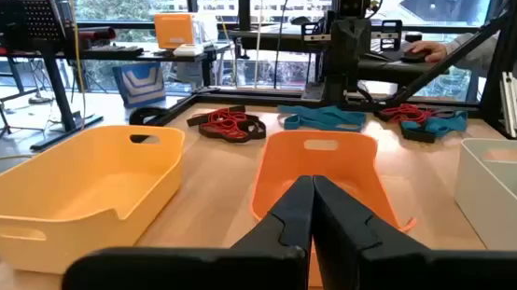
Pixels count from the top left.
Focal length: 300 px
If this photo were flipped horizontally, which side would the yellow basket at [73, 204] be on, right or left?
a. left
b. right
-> b
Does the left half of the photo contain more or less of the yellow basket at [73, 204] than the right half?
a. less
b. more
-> b
